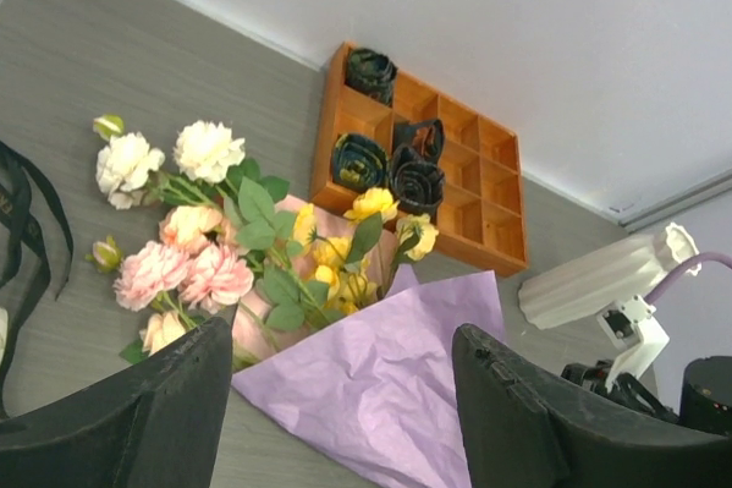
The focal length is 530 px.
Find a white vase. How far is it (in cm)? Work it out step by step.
Position in the image: (612, 274)
Edges: (523, 312), (693, 242)
Span in the image = √((693 − 523)² + (312 − 242)²) = 184 px
Real span ≈ 24.2 cm
Depth = focal length × real span ÷ span in the image = 530 × 24.2 ÷ 184 = 69.7 cm
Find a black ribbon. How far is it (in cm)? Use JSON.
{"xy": [418, 176], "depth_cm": 71.8}
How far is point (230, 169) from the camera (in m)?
0.55
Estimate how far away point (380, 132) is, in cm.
75.7
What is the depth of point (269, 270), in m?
0.58
